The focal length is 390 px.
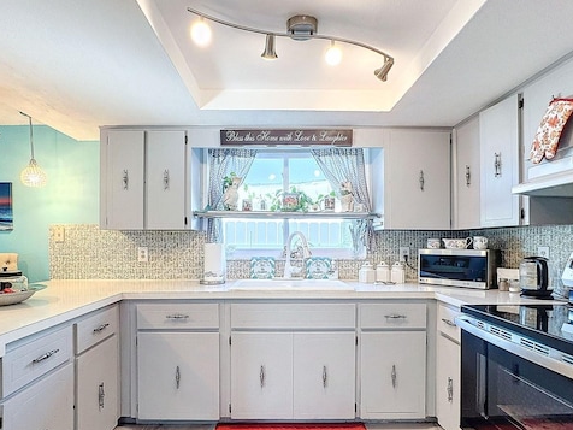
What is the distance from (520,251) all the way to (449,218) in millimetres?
510

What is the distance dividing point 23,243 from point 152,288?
4.75 feet

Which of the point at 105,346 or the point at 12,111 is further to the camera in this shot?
the point at 12,111

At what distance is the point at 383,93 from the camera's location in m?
2.68

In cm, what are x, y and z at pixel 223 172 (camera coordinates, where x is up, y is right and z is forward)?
(33, -51, 314)

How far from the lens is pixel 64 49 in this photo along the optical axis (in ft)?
5.79

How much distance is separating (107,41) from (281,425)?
2.34 metres

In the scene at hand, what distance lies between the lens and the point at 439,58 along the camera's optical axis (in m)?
1.89

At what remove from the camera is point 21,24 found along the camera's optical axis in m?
1.56

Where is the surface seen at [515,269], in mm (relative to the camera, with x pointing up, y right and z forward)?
(-351, 1461, 2505)

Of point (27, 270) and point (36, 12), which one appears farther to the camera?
point (27, 270)

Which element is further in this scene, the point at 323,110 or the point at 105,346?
the point at 323,110

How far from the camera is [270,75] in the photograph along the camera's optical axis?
2.42 meters

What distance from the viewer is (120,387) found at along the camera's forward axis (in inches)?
94.0

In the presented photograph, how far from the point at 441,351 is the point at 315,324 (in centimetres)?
79

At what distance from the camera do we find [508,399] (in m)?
1.55

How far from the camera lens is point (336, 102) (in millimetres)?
2664

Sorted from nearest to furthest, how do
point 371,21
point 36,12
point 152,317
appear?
point 36,12 → point 371,21 → point 152,317

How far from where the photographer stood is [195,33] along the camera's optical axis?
1.78m

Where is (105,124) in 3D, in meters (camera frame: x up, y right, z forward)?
(0.65, -1.32, 2.85)

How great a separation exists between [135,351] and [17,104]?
1.74 metres

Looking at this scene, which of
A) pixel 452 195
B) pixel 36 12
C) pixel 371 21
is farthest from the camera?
pixel 452 195

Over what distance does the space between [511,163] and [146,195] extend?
2375 mm
